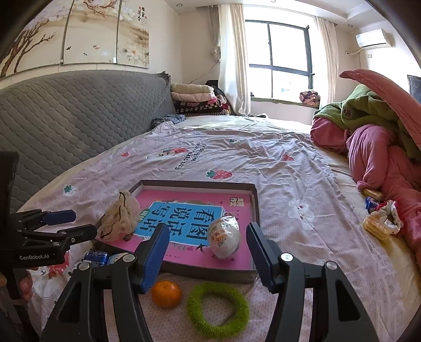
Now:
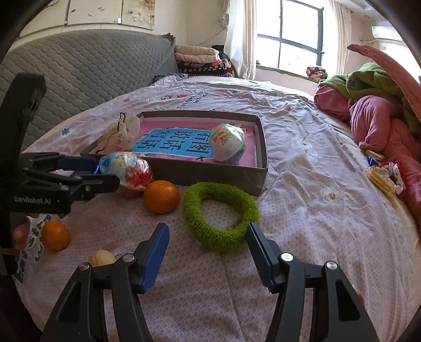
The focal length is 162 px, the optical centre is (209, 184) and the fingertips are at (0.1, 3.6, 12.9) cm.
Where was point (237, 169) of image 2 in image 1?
[232, 271]
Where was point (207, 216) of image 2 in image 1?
[208, 311]
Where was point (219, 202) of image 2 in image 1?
[217, 296]
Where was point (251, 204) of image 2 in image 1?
[242, 304]
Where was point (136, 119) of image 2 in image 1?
[136, 202]
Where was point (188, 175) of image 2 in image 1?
[189, 272]
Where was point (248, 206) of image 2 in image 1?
[239, 306]
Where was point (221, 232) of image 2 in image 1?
[217, 329]
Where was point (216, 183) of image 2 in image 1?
[213, 282]
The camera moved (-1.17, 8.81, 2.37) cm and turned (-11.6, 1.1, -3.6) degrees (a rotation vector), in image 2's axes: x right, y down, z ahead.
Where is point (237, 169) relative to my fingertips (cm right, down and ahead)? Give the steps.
In image 1: (232, 271)
Lens distortion: too large to triangulate
Estimated depth ≈ 17.3 cm
Right of the camera = (x - centre x) * depth / focal length = (237 - 209) * 17.3 / 162 = 3.0 cm
Down from the camera = (y - centre y) * depth / focal length = (169 - 184) * 17.3 / 162 = -1.6 cm
Offset = (right, down, depth) - fingertips = (3.0, -1.6, 17.3) - (0.1, 3.6, 12.9) = (2.9, -5.2, 4.4) cm
Between the fingers? no
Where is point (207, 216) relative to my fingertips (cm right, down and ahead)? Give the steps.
In image 1: (208, 311)
Lens distortion: too large to triangulate
Estimated depth ≈ 15.7 cm
Right of the camera = (x - centre x) * depth / focal length = (207 - 209) * 15.7 / 162 = -0.2 cm
Down from the camera = (y - centre y) * depth / focal length = (216 - 184) * 15.7 / 162 = 3.1 cm
Offset = (right, down, depth) - fingertips = (-0.2, 3.1, 15.7) - (0.1, 3.6, 12.9) = (-0.3, -0.5, 2.8) cm
Between the fingers? no
